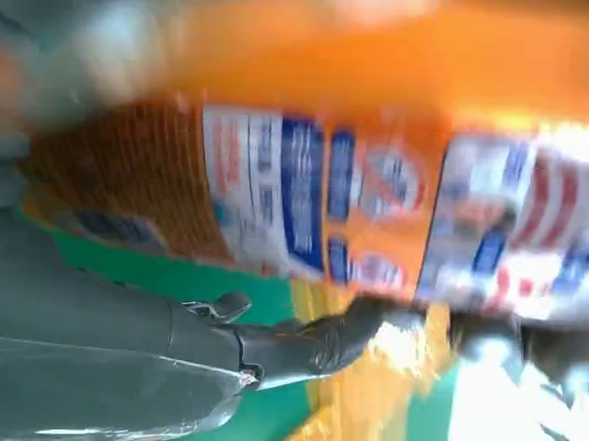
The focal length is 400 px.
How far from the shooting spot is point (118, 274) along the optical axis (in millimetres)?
209

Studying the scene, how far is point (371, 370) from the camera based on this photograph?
43.5 cm

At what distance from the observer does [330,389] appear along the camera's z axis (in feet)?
1.259

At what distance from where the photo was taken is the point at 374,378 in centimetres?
44.6

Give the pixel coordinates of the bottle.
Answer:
(385, 194)
